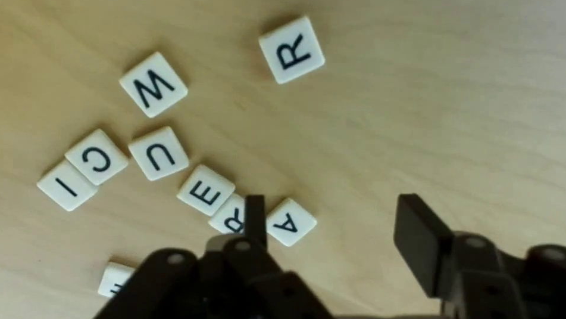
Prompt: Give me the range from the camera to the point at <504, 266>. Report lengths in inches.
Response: Estimated at 4.8 in.

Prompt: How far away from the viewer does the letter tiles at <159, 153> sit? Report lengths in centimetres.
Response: It's 17.1 cm away.

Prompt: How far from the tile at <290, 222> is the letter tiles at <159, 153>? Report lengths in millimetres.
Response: It comes to 65 mm.

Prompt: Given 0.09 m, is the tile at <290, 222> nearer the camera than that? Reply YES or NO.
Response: NO

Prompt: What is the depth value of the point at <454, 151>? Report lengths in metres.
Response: The depth is 0.187 m.

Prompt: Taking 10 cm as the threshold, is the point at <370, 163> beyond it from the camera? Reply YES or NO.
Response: YES

